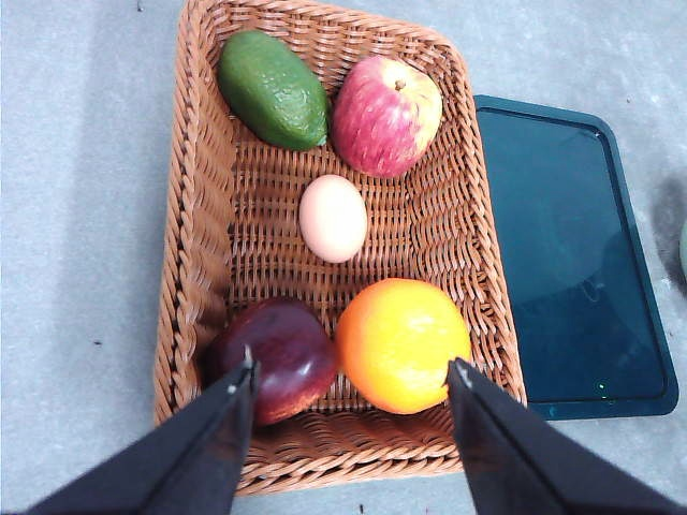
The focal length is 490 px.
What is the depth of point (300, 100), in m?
0.307
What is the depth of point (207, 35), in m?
0.304
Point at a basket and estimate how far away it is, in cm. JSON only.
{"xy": [237, 252], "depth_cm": 31.0}
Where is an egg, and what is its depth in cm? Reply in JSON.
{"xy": [333, 214], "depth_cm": 29.8}
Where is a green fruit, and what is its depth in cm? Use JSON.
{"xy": [271, 88], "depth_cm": 30.0}
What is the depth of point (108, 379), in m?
0.275
